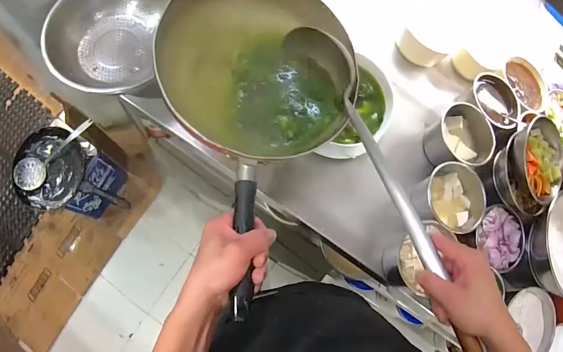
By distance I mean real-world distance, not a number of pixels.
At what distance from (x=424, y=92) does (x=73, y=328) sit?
1.489m

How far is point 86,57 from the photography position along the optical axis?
58.7 centimetres

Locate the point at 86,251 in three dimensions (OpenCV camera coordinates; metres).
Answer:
(-0.786, 0.294, 1.321)

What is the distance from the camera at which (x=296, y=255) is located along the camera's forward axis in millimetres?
1007

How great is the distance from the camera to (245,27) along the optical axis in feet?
1.619

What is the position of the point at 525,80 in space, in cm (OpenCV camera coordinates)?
(55.6, -22.9, 69.2)

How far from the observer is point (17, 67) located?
1485mm

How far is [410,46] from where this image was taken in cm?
73.8

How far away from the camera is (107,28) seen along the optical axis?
607 mm

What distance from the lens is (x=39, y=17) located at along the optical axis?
540 mm

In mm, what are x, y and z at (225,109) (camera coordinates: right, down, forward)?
(-78, -95, 516)

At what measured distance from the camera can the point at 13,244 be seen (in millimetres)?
1268

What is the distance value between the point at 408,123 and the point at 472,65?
228 millimetres

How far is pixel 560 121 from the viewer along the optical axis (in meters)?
0.678
